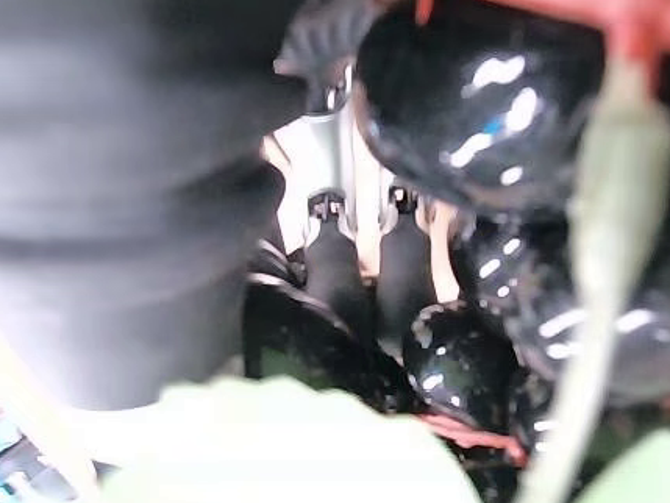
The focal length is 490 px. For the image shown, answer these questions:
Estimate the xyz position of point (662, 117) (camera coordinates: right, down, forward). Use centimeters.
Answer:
(4.5, -1.8, 7.2)

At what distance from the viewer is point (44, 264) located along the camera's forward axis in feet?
0.23

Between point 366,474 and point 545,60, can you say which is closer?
point 545,60

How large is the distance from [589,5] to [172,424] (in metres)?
0.10

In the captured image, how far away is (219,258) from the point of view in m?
0.08

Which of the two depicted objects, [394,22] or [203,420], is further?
[203,420]

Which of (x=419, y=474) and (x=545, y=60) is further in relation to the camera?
(x=419, y=474)

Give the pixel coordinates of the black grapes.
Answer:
(478, 82)

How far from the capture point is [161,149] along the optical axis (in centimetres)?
6.5

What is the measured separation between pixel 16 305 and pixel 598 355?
0.286 ft

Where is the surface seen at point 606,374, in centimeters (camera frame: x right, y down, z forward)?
(4.1, 1.9, 7.4)

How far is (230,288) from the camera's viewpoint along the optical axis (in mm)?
94

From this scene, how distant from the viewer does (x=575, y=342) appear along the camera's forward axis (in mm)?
81

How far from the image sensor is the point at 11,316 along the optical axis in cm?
7.6

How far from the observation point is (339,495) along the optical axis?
82 millimetres

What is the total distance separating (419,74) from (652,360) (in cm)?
5.1

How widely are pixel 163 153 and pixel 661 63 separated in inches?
2.68

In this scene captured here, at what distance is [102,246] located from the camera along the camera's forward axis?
0.07 meters
